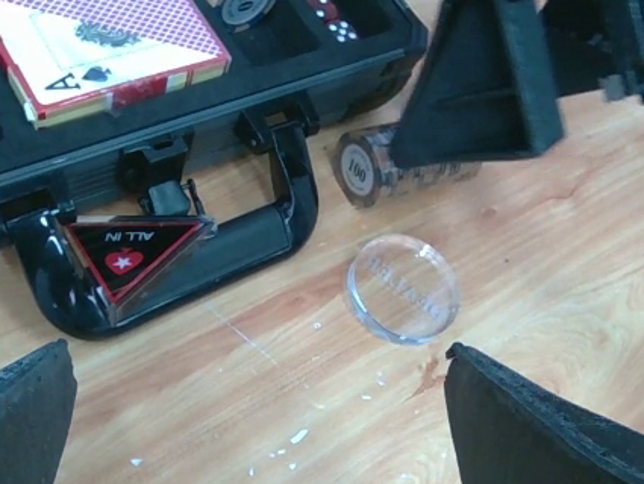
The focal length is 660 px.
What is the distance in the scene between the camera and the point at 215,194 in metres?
0.325

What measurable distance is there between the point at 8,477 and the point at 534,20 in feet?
0.678

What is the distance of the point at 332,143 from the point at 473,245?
0.312 feet

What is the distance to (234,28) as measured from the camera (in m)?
0.337

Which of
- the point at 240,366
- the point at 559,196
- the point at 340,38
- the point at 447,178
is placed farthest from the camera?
the point at 559,196

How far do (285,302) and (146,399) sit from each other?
8.1 cm

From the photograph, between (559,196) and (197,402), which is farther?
(559,196)

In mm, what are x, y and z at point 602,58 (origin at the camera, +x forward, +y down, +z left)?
(316, -83, -127)

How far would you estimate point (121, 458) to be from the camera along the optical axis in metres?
0.251

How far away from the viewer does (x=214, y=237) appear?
28.5 centimetres

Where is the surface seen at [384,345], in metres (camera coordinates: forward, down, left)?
(0.317, 0.050, -0.029)

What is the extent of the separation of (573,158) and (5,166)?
0.336 metres

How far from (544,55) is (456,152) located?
5.2 cm

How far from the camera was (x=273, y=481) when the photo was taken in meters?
0.267

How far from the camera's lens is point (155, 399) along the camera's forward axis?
10.53 inches

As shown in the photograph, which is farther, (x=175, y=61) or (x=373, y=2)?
(x=373, y=2)

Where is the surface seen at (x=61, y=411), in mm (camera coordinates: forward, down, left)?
(133, 36, 56)

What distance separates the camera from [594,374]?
13.82 inches

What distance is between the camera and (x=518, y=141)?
24.6 cm

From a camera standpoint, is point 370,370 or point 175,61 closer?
point 175,61

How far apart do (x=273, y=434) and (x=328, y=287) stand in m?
0.079

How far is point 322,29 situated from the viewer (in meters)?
0.335

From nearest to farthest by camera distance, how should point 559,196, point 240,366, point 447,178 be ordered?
point 240,366, point 447,178, point 559,196
